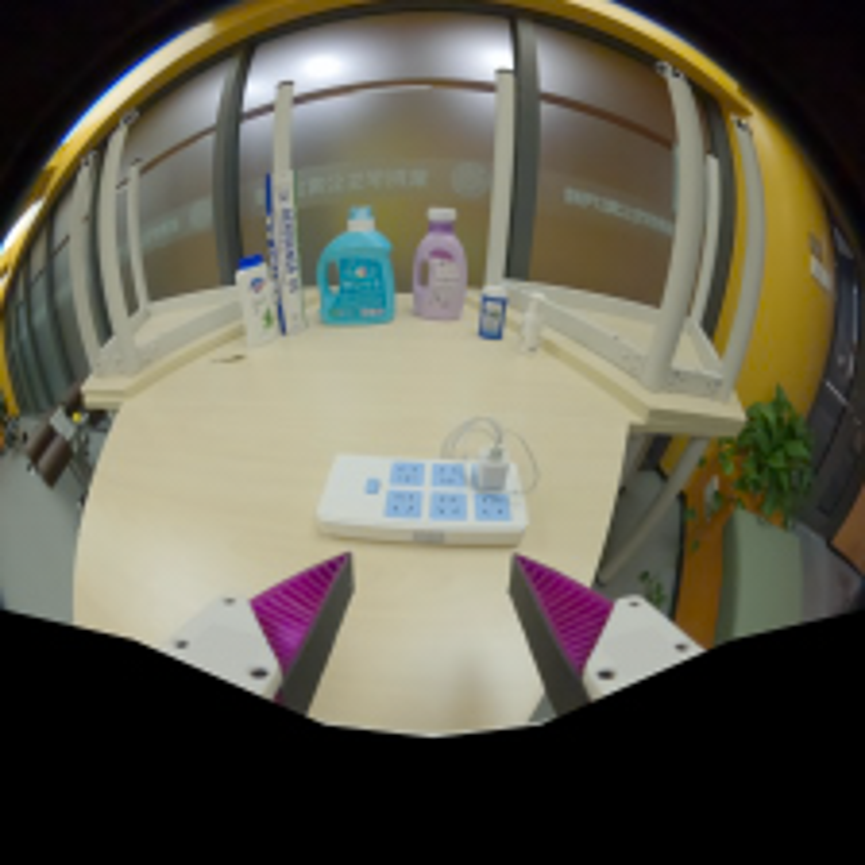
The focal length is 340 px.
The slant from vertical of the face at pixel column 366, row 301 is 4 degrees.
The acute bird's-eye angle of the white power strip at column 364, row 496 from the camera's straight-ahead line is 90 degrees.
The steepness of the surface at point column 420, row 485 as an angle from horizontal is 2 degrees.
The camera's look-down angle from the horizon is 39 degrees.
